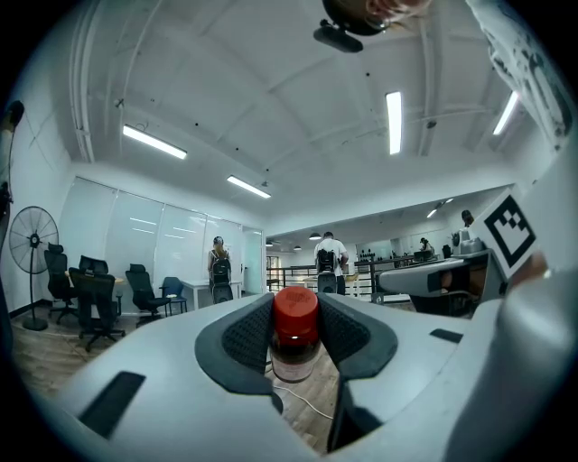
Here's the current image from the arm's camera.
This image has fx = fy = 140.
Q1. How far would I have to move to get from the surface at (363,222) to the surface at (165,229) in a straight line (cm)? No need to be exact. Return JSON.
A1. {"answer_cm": 581}

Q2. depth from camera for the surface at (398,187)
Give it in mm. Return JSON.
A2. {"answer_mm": 2779}

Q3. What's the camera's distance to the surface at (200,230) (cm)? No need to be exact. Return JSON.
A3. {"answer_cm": 302}

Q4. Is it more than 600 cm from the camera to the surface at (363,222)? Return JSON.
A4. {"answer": false}

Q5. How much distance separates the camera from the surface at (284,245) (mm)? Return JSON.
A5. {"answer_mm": 6069}

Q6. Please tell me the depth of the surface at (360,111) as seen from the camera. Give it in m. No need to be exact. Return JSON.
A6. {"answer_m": 2.03}

